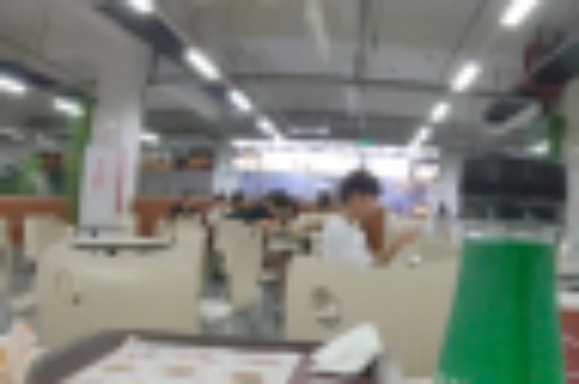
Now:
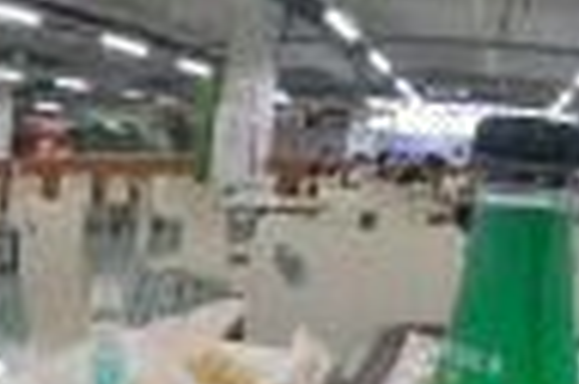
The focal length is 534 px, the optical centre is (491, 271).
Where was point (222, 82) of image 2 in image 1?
[91, 123]
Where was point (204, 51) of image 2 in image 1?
[76, 90]
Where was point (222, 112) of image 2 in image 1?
[89, 154]
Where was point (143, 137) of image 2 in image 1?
[22, 178]
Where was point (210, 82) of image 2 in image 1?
[81, 122]
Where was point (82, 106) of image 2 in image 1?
out of view
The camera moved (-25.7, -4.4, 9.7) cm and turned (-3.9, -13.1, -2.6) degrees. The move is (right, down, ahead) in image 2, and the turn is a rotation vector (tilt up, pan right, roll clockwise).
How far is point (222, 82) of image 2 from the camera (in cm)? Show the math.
Match in image 1: (91, 123)
Lens distortion: too large to triangulate
Estimated depth ≈ 613.3 cm
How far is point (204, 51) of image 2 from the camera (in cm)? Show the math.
Match in image 1: (76, 90)
Lens distortion: too large to triangulate
Estimated depth ≈ 602.2 cm
